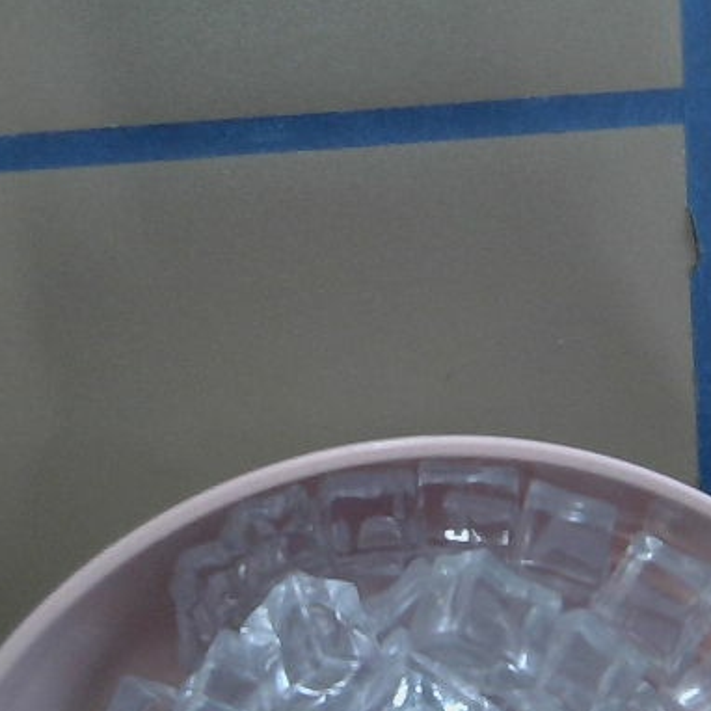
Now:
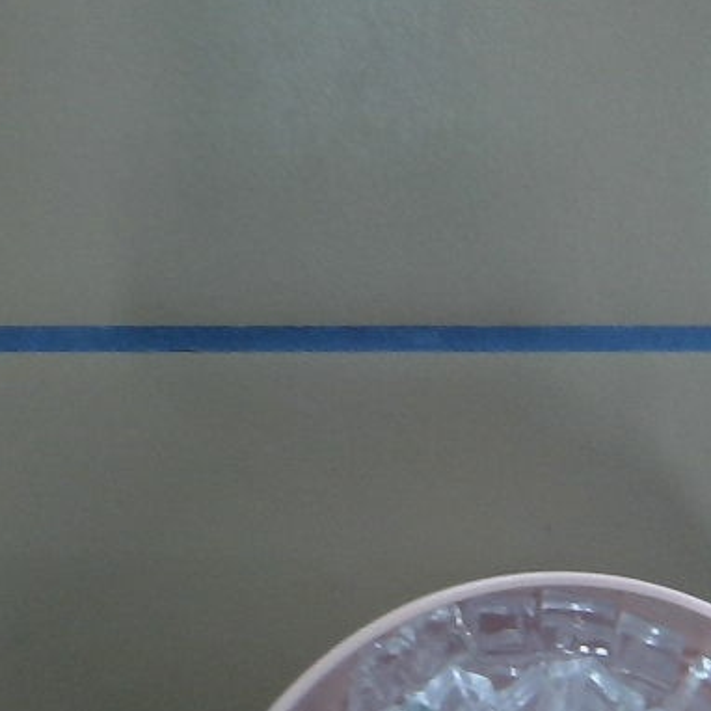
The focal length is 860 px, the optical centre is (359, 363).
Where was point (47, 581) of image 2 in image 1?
out of view
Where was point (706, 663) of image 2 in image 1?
[649, 541]
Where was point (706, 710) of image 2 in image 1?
[650, 601]
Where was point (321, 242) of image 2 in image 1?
[112, 4]
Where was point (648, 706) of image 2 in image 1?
[568, 607]
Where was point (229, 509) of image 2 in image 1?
[25, 380]
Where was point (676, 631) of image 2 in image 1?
[607, 503]
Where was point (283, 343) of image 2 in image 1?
[75, 151]
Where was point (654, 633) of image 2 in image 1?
[577, 507]
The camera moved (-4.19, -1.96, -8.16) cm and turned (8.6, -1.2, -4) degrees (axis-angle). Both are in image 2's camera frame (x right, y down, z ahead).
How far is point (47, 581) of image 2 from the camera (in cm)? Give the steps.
In image 1: out of view, so can't triangulate
Estimated depth ~ 32.1 cm
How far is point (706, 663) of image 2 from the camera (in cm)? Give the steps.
In image 1: (649, 541)
Lens distortion: small
With the camera's turn undone = (649, 541) rotated by (-8.6, 1.2, 4) degrees = (665, 705)
Disparity in y = 705 - 663 = 42 px
Pixels from centre = 705 - 363 = 342 px
Depth = (focal length * move down - pixels from centre * move ahead) / disparity = (860 * (-1.96) - 342 * (-8.16)) / 42 = (-1685.6 - (-2790.72)) / 42 = 1105.12 / 42 = 26.3 cm
